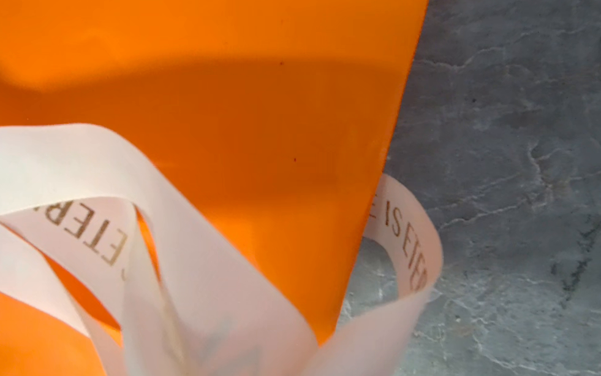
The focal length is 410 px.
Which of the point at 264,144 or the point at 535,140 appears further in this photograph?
the point at 535,140

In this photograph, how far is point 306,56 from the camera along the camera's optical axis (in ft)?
0.414

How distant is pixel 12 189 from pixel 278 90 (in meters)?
0.087

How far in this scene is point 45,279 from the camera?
0.440 ft

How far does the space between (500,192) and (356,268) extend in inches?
2.32

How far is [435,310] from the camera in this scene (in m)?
0.162

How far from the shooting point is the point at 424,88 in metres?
0.151

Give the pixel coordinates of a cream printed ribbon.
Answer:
(45,176)

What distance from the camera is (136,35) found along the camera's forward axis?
0.122 meters

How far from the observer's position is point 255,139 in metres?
0.130

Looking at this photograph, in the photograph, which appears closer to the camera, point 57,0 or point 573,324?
point 57,0

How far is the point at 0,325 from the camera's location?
141 mm

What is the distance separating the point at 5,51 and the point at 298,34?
0.092 meters

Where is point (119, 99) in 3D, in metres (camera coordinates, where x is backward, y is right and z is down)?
(-0.125, -0.056, -0.026)

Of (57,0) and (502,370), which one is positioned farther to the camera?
(502,370)

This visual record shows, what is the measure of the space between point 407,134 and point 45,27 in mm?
125

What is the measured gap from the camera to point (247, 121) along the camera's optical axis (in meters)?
0.129

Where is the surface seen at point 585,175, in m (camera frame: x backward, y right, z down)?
(-0.151, 0.101, -0.004)
